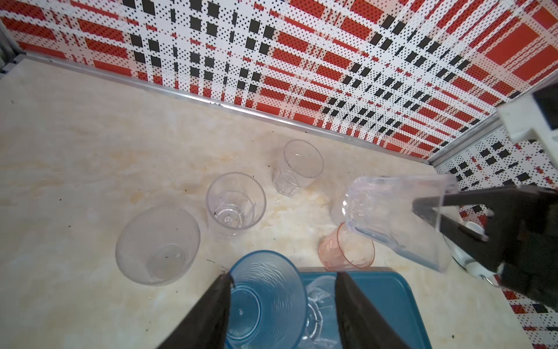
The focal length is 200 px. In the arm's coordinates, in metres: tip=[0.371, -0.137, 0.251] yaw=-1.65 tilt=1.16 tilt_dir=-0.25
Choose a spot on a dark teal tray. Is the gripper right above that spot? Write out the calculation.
Dark teal tray: at (384, 286)
Going straight down, the gripper lands at: (218, 317)
Offset right in the image ≈ 0.312 m
Offset up in the image ≈ 0.053 m
Image right, in the arm's axes = (cos(yaw), sin(yaw)) = (cos(-1.65), sin(-1.65)) = (-0.079, -0.997)
Image up, in the arm's axes = (-sin(yaw), cos(yaw)) = (0.997, -0.079)
Move = offset right * image right + offset up * image up = 0.312 * (-0.079, -0.997) + 0.053 * (0.997, -0.079) = (0.028, -0.315) m
New position = tip + move = (0.371, -0.137) + (0.028, -0.315) = (0.399, -0.452) m
Distance to move = sqrt(0.028^2 + (-0.315)^2) = 0.316 m
Lined up (within 0.02 m)? 0.316 >= 0.02, so no
